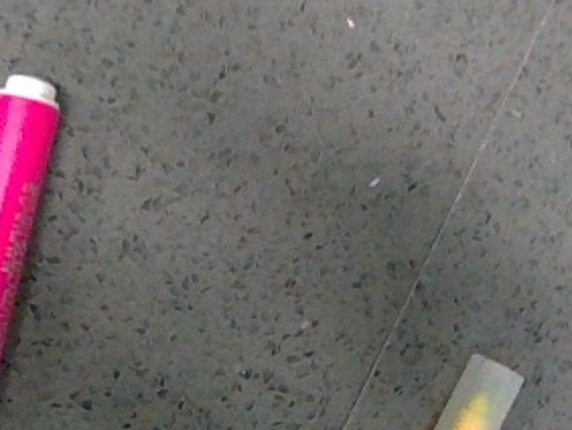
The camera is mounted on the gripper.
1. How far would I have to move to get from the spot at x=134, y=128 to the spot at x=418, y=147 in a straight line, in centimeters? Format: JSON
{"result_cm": 8.1}
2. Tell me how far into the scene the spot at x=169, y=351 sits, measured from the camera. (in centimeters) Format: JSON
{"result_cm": 20.0}
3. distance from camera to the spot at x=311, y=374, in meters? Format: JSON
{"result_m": 0.215}
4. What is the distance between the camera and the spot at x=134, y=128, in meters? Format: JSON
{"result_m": 0.197}
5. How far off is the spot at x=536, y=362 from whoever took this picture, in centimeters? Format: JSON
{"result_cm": 24.3}
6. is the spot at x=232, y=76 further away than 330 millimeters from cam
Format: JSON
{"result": false}
